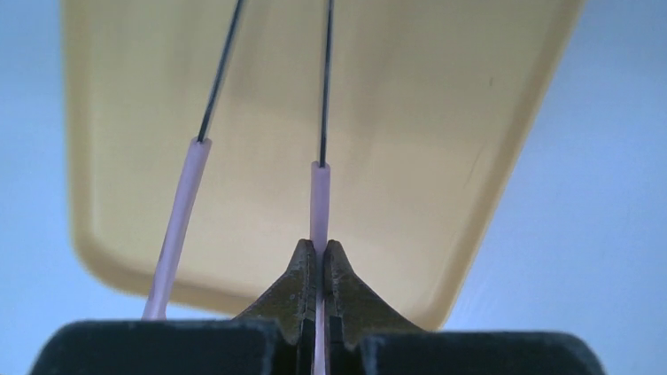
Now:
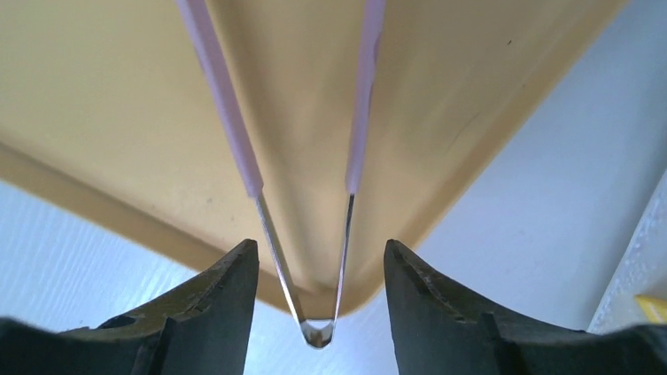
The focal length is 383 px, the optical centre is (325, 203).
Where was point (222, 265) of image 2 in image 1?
on the gripper
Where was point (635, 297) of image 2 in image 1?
out of view
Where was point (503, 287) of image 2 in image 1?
[621, 131]
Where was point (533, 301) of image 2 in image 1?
[664, 138]
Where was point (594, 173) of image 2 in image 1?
out of view
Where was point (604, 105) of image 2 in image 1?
out of view
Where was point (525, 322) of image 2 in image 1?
on the gripper
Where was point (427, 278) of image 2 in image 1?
on the gripper
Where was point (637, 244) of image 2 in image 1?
out of view
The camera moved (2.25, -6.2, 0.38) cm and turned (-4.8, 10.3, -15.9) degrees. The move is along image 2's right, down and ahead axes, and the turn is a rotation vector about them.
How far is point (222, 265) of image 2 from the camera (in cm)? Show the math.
Same point in image 1: it moves with the camera, so can't triangulate
Depth by eye ≈ 11.2 cm
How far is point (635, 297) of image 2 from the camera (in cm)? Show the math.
Same point in image 1: out of view, so can't triangulate
Depth by eye ≈ 20.7 cm
